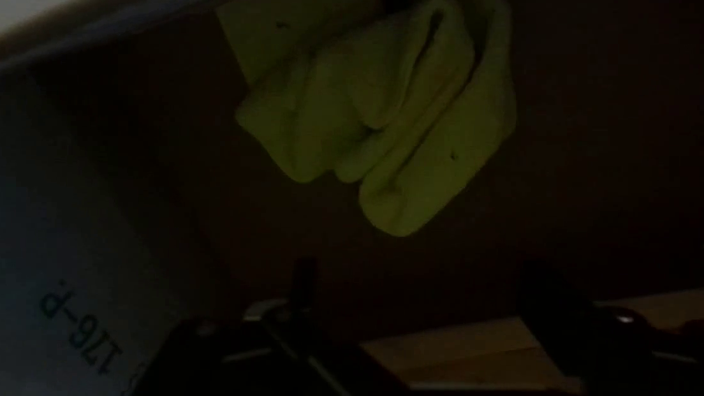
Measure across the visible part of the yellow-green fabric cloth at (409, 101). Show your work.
Actual size ≈ 14.3 cm
Opposite edges: (346, 33), (475, 173)
Size in the image = sqrt((475 - 346)^2 + (173 - 33)^2) = 190 px
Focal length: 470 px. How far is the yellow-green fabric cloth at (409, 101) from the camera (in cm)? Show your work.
Depth = focal length * actual size / size in the image = 470 * 14.3 / 190 = 35.4 cm
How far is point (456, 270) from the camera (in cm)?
44.6
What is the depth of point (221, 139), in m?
0.405
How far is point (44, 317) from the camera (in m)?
0.286
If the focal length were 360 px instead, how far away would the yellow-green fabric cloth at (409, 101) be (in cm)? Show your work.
Depth = focal length * actual size / size in the image = 360 * 14.3 / 190 = 27.1 cm
